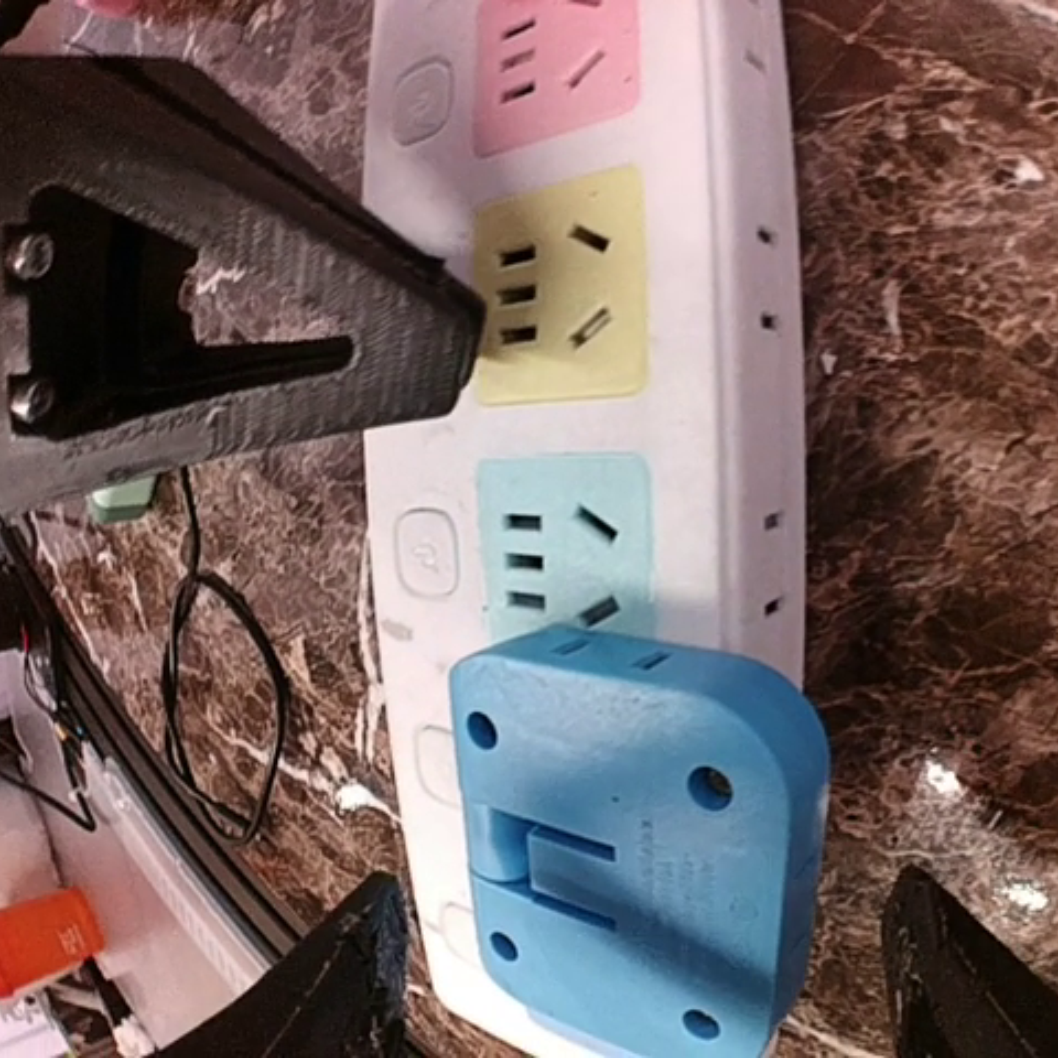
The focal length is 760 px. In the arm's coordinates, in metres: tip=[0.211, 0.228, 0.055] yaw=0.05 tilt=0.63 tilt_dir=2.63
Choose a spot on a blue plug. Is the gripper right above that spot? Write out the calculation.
Blue plug: at (646, 781)
Where the gripper would land: (646, 913)
Offset right in the picture ≈ 0.000 m
Offset up in the picture ≈ 0.021 m
Picture right, in the arm's axes = (cos(yaw), sin(yaw)) = (cos(0.05), sin(0.05)) = (0.999, 0.050)
Picture up, in the arm's axes = (-sin(yaw), cos(yaw)) = (-0.050, 0.999)
Move = offset right × picture right + offset up × picture up = 0.000 × (0.999, 0.050) + 0.021 × (-0.050, 0.999) = (-0.001, 0.021) m
Target = tip + move = (0.211, 0.228) + (-0.001, 0.021) = (0.210, 0.249) m
Length of the move = √((-0.001)² + 0.021²) = 0.021 m
Lined up (within 0.02 m)? 0.021 ≥ 0.02, so no
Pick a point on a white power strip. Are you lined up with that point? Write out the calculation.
White power strip: at (679, 362)
Where the gripper would land: (646, 913)
Offset right in the picture ≈ -0.003 m
Offset up in the picture ≈ 0.073 m
Picture right, in the arm's axes = (cos(yaw), sin(yaw)) = (cos(0.05), sin(0.05)) = (0.999, 0.050)
Picture up, in the arm's axes = (-sin(yaw), cos(yaw)) = (-0.050, 0.999)
Move = offset right × picture right + offset up × picture up = -0.003 × (0.999, 0.050) + 0.073 × (-0.050, 0.999) = (-0.007, 0.073) m
Target = tip + move = (0.211, 0.228) + (-0.007, 0.073) = (0.204, 0.301) m
Length of the move = √((-0.007)² + 0.073²) = 0.073 m
Lined up (within 0.02 m)? 0.073 ≥ 0.02, so no
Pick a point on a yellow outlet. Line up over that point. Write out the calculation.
Yellow outlet: at (563, 258)
Where the gripper would land: (646, 913)
Offset right in the picture ≈ -0.024 m
Offset up in the picture ≈ 0.090 m
Picture right, in the arm's axes = (cos(yaw), sin(yaw)) = (cos(0.05), sin(0.05)) = (0.999, 0.050)
Picture up, in the arm's axes = (-sin(yaw), cos(yaw)) = (-0.050, 0.999)
Move = offset right × picture right + offset up × picture up = -0.024 × (0.999, 0.050) + 0.090 × (-0.050, 0.999) = (-0.028, 0.089) m
Target = tip + move = (0.211, 0.228) + (-0.028, 0.089) = (0.183, 0.317) m
Length of the move = √((-0.028)² + 0.089²) = 0.093 m
Already lined up (within 0.02 m)? 0.093 ≥ 0.02, so no
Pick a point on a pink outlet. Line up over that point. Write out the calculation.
Pink outlet: at (558, 60)
Where the gripper would land: (646, 913)
Offset right in the picture ≈ -0.024 m
Offset up in the picture ≈ 0.124 m
Picture right, in the arm's axes = (cos(yaw), sin(yaw)) = (cos(0.05), sin(0.05)) = (0.999, 0.050)
Picture up, in the arm's axes = (-sin(yaw), cos(yaw)) = (-0.050, 0.999)
Move = offset right × picture right + offset up × picture up = -0.024 × (0.999, 0.050) + 0.124 × (-0.050, 0.999) = (-0.030, 0.123) m
Target = tip + move = (0.211, 0.228) + (-0.030, 0.123) = (0.181, 0.351) m
Length of the move = √((-0.030)² + 0.123²) = 0.127 m
Already lined up (within 0.02 m)? 0.127 ≥ 0.02, so no
